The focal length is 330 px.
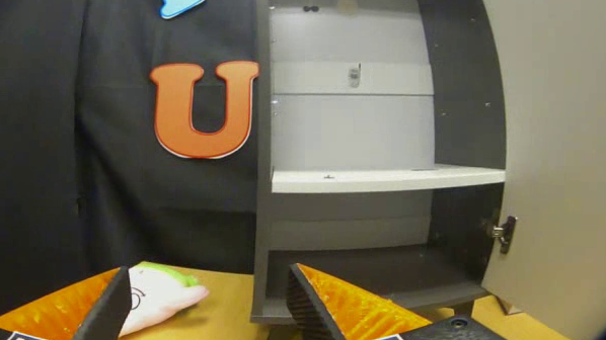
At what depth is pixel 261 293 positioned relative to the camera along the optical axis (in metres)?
0.387

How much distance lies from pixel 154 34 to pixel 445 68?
77.8cm

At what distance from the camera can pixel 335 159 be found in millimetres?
649

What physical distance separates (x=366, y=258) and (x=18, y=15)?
1058 mm

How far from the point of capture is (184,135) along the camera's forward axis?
0.800 meters

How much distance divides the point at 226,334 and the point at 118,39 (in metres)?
0.898

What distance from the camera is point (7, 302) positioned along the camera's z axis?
21.62 inches

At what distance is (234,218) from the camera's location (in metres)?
0.817

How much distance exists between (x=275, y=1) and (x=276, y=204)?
479mm

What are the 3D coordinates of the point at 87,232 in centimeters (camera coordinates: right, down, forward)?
(-62.8, 24.0, 80.7)

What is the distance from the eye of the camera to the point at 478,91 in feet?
1.516

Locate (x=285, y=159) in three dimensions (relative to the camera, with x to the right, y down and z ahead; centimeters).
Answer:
(-3.5, -2.4, 64.4)

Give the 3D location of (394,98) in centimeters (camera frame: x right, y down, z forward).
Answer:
(19.4, -15.8, 63.8)

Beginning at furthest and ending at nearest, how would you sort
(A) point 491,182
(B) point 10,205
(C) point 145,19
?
1. (C) point 145,19
2. (B) point 10,205
3. (A) point 491,182

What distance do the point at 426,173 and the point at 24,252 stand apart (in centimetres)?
95.0

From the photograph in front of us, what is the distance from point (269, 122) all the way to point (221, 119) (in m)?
0.480

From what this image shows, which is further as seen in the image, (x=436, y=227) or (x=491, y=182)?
(x=436, y=227)

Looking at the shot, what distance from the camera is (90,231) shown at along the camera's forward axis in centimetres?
81.0

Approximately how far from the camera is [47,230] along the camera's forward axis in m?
0.676

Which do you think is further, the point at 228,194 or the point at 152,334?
the point at 228,194

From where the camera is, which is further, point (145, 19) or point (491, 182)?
point (145, 19)

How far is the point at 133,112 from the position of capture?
78.7cm

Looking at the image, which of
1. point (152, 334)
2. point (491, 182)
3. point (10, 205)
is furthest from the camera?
point (10, 205)
